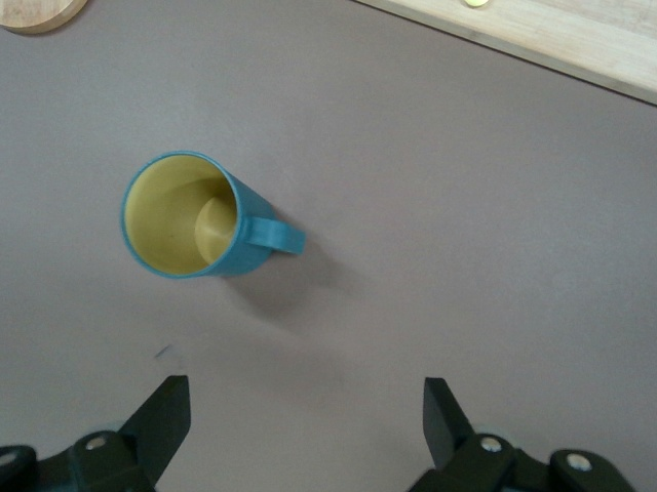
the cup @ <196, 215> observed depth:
343 millimetres
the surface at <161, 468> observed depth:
129 millimetres
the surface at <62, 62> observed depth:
386 millimetres
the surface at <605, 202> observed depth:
306 millimetres
